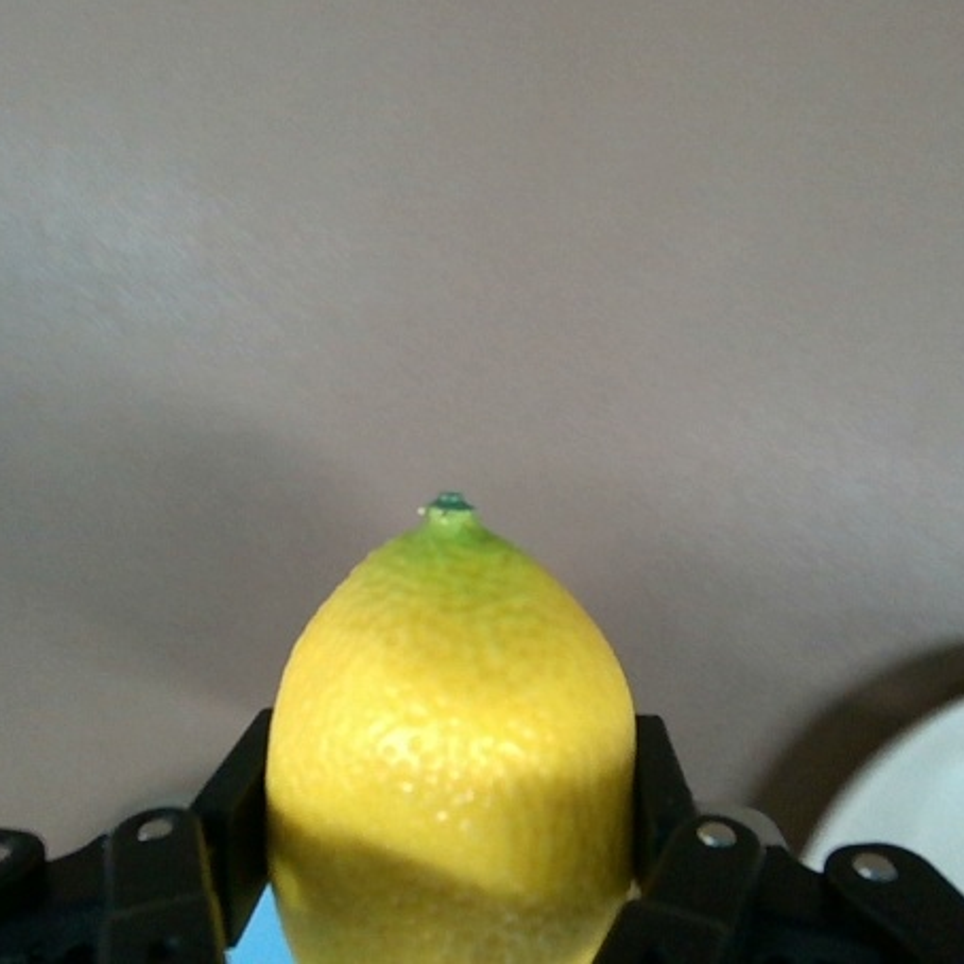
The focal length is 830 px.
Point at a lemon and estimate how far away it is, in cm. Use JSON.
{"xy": [451, 763], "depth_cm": 11.5}
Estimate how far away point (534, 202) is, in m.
0.257
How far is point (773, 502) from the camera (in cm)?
26.7
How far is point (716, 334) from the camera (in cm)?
26.2
